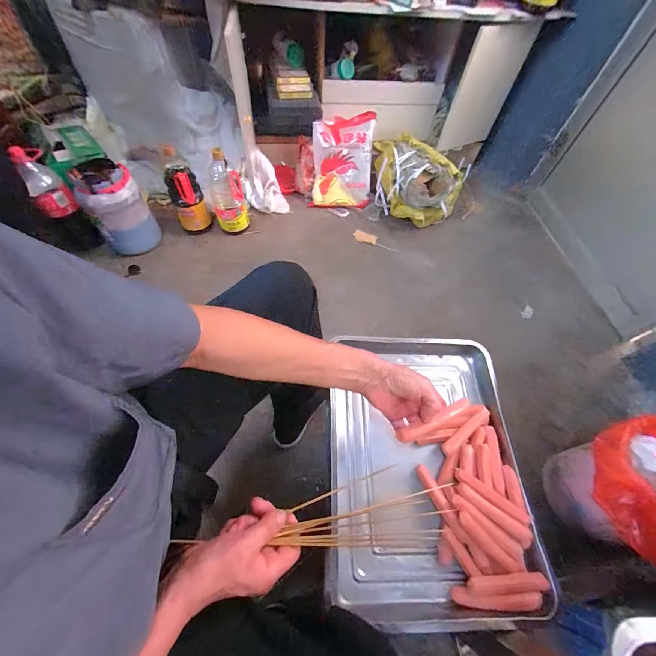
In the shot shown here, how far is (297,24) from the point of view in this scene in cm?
91.5

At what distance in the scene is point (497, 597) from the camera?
1.344 feet

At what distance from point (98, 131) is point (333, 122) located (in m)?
0.907

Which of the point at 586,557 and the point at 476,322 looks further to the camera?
the point at 476,322

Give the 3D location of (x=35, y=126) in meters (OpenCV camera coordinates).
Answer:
(-0.930, -0.639, 0.942)

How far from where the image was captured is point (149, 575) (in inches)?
10.90

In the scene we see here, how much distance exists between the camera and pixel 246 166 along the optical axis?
47.99 inches

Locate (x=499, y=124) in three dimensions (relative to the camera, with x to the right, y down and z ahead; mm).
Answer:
(733, -873, 1269)

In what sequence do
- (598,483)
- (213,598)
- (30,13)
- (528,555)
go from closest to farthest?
(213,598) → (528,555) → (598,483) → (30,13)

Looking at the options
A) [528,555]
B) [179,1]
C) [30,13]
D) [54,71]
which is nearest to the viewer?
[528,555]

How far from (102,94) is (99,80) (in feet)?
0.135

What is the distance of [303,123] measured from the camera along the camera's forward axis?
113.3cm

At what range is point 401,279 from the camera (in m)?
1.066

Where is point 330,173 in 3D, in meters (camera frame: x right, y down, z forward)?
(0.008, -0.609, 1.167)

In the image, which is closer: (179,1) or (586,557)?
(586,557)

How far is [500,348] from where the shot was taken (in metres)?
1.023

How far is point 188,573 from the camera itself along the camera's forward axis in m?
0.285

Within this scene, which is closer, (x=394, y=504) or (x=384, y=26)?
(x=394, y=504)

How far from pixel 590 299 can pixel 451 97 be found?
35.04 inches

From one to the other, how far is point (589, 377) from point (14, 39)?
6.718 feet

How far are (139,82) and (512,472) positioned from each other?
5.156 ft

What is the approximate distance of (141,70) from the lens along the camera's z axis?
101.3 cm

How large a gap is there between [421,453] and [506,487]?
0.447 feet
